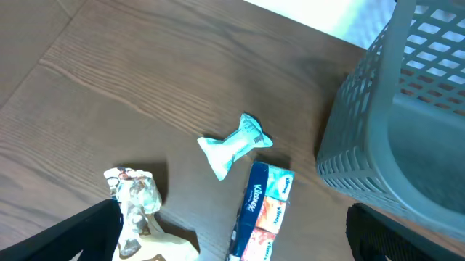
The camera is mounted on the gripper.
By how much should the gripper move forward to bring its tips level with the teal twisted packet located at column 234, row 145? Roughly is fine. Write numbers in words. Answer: Three hundred four millimetres
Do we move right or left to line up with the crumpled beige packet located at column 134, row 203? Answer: Left
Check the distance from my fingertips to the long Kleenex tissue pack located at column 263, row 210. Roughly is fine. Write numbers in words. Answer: Three hundred ten millimetres
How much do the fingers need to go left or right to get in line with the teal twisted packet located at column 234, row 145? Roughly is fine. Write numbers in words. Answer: One millimetre right
